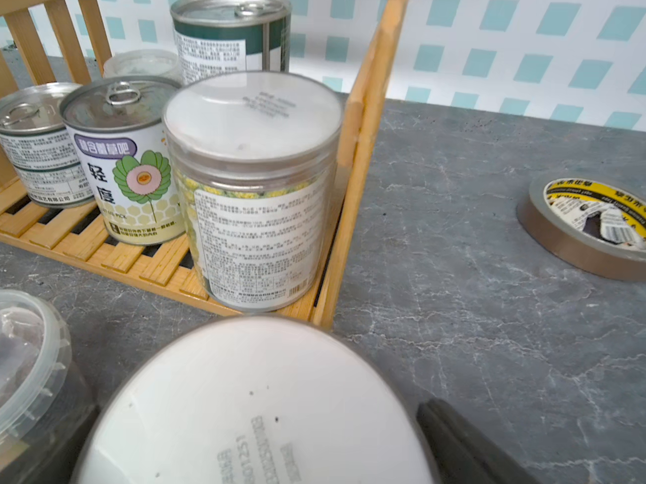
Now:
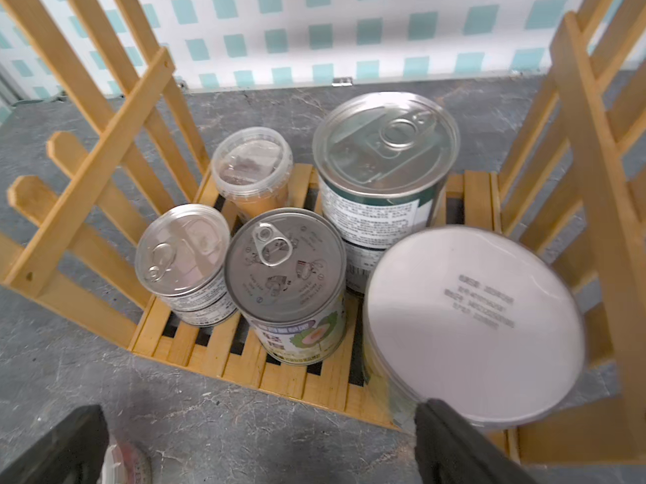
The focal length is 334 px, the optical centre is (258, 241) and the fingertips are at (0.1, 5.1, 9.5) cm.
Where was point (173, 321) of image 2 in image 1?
[23, 201]
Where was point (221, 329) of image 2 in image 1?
[70, 212]
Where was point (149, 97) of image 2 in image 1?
out of view
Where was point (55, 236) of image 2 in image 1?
out of view
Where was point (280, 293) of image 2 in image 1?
[110, 118]
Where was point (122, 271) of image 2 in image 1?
out of view
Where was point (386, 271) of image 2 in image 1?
[202, 87]
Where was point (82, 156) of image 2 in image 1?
out of view
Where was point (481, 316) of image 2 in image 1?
[265, 110]
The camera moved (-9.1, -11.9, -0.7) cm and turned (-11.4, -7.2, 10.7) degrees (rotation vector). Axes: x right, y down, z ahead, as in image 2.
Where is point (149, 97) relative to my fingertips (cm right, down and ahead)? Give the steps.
Same point in image 1: out of view, so can't triangulate
Depth by eye ≈ 27.4 cm
Right of the camera ≈ -9.0 cm
Down from the camera ≈ -11.0 cm
Offset = (right, down, depth) − fingertips = (-9.0, -11.0, 27.4) − (0.1, 5.1, 9.5) = (-9.1, -16.1, 17.9) cm
Between the fingers? no
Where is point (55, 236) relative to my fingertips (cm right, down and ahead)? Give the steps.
Same point in image 1: out of view, so can't triangulate
Depth by eye ≈ 21.0 cm
Right of the camera = (x − centre x) × depth ÷ focal length = (55 − 258) × 21.0 ÷ 334 = -12.8 cm
Down from the camera = (y − centre y) × depth ÷ focal length = (236 − 241) × 21.0 ÷ 334 = -0.3 cm
Offset = (right, down, depth) − fingertips = (-12.8, -0.3, 21.0) − (0.1, 5.1, 9.5) = (-12.9, -5.4, 11.5) cm
Between the fingers? no
